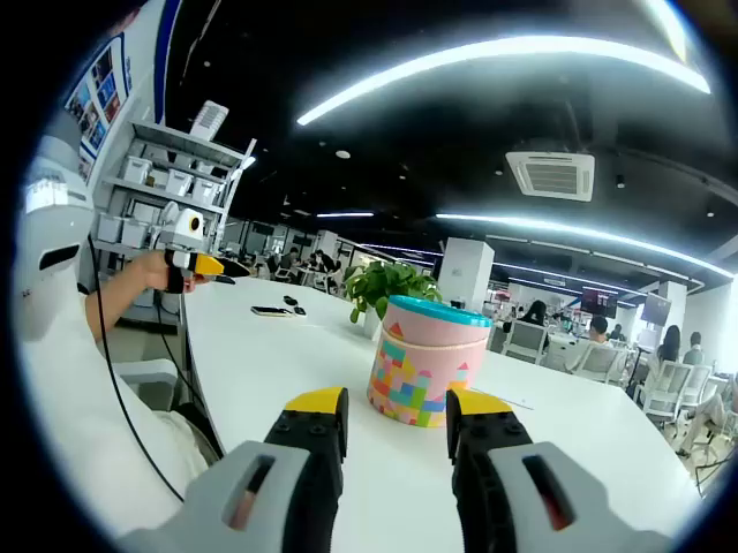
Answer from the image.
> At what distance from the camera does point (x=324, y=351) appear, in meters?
Estimated at 0.623 m.
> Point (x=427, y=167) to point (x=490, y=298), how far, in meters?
3.591 m or so.
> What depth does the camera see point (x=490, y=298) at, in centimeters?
540.9 cm from the camera.
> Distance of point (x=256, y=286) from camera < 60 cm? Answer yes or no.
No.
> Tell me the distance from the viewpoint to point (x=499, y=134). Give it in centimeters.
About 200.3 cm.
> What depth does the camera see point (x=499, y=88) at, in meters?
Approximately 1.415 m.
